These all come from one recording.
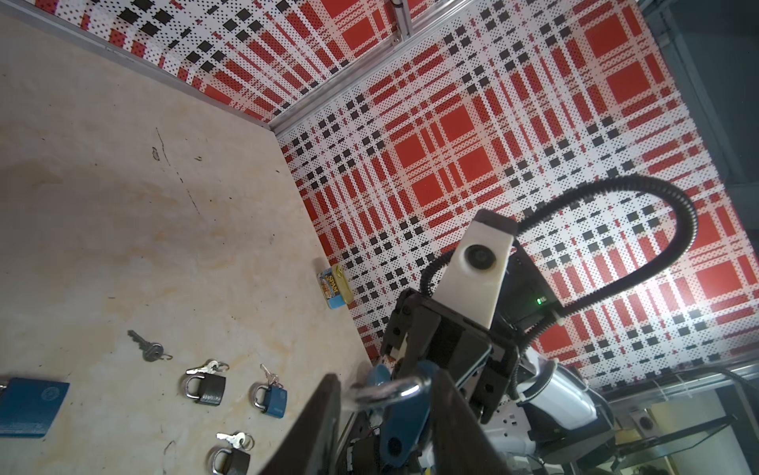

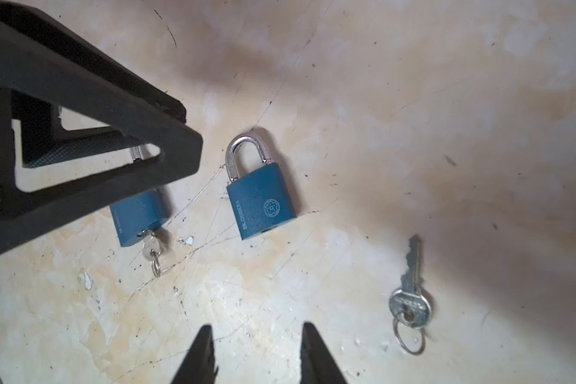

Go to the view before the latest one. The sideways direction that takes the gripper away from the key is right.
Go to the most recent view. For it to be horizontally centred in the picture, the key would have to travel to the right.
